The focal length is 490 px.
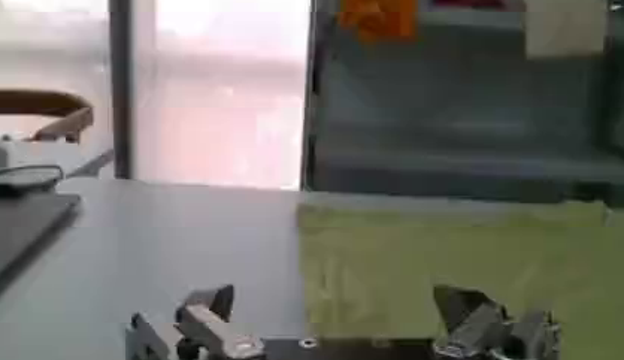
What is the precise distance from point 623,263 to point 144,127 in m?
1.65

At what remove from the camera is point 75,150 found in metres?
0.83

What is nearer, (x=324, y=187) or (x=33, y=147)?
(x=33, y=147)

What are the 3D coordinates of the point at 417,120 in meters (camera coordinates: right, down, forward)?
(0.341, -0.194, 1.598)

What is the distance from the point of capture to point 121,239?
501mm

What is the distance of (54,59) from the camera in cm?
178.8

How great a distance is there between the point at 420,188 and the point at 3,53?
1.58 meters

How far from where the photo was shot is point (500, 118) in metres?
1.60

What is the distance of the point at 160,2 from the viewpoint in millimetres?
1715

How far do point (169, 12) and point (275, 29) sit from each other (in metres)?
0.38

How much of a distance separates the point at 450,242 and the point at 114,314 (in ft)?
1.16

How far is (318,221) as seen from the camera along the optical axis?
0.58 metres

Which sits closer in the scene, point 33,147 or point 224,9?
point 33,147

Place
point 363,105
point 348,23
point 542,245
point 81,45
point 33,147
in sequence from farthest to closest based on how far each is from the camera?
point 81,45 > point 363,105 > point 348,23 > point 33,147 > point 542,245

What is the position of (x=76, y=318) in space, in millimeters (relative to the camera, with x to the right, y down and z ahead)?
(-173, 102, 359)

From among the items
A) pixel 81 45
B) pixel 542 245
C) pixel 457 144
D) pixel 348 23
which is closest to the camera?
pixel 542 245

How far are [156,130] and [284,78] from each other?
52.4cm

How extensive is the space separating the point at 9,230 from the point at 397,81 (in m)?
1.28

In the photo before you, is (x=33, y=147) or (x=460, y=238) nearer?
(x=460, y=238)

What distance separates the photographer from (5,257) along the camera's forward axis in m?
0.41

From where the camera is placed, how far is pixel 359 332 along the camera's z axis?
36.7 cm

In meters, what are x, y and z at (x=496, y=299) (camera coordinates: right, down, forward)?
(0.160, 0.104, 0.430)

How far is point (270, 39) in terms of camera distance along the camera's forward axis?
5.671 ft
